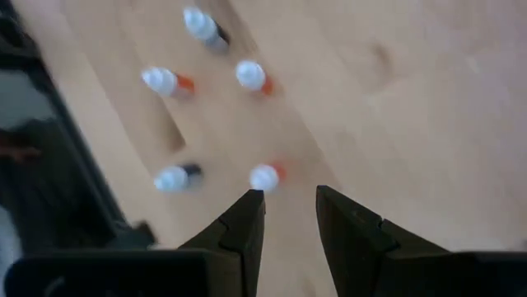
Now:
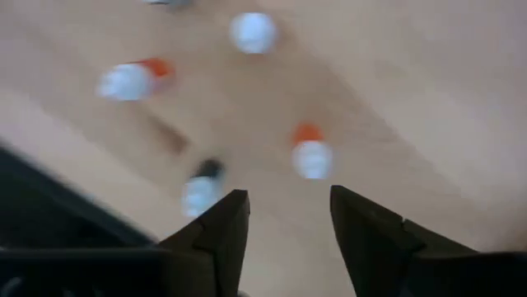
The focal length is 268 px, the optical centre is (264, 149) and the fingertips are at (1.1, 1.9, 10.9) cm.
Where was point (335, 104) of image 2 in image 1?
[298, 151]
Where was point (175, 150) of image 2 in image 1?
[173, 147]
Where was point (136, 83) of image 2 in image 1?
[166, 84]
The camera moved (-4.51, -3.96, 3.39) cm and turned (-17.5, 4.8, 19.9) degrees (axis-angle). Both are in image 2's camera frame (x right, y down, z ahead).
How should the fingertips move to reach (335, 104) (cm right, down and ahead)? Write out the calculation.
Match in image 1: (298, 151)
Lens distortion: small
Without the rotation = (298, 151) rotated by (17.5, -4.8, -19.9) degrees = (261, 60)
Shift in x = 261 - 335 = -74 px
Pixels from centre = 261 - 264 = -3 px
Depth = (focal length * move right - pixels from centre * move ahead) / shift = (268 * (-4.51) - (-3) * 3.39) / (-74) = (-1208.68 - (-10.17)) / (-74) = -1198.51 / (-74) = 16.2 cm
Right of the camera = (x - centre x) * depth / focal length = (335 - 264) * 16.2 / 268 = 4.3 cm
Down from the camera = (y - centre y) * depth / focal length = (104 - 149) * 16.2 / 268 = -2.7 cm
Offset = (right, down, depth) - fingertips = (4.3, -2.7, 16.2) - (1.1, 1.9, 10.9) = (3.2, -4.6, 5.3) cm
Between the fingers? no
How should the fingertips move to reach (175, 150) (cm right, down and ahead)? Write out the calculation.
Match in image 1: (173, 147)
Lens distortion: small
Without the rotation = (173, 147) rotated by (17.5, -4.8, -19.9) degrees = (135, 101)
Shift in y = 101 - 150 = -49 px
Pixels from centre = 101 - 149 = -48 px
Depth = (focal length * move down - pixels from centre * move ahead) / shift = (268 * (-3.96) - (-48) * 3.39) / (-49) = (-1061.28 - (-162.72)) / (-49) = -898.56 / (-49) = 18.3 cm
Right of the camera = (x - centre x) * depth / focal length = (175 - 264) * 18.3 / 268 = -6.1 cm
Down from the camera = (y - centre y) * depth / focal length = (150 - 149) * 18.3 / 268 = 0.1 cm
Offset = (right, down, depth) - fingertips = (-6.1, 0.1, 18.3) - (1.1, 1.9, 10.9) = (-7.2, -1.8, 7.4) cm
Between the fingers? no
